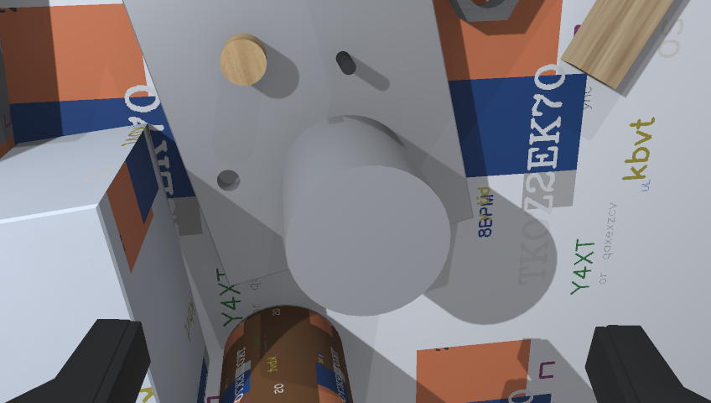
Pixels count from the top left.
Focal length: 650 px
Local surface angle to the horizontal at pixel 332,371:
90 deg
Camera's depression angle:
66 deg
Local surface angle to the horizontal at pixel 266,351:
90 deg
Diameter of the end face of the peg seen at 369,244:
5 centimeters
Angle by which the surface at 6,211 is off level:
90 deg
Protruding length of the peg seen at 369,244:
6 centimeters
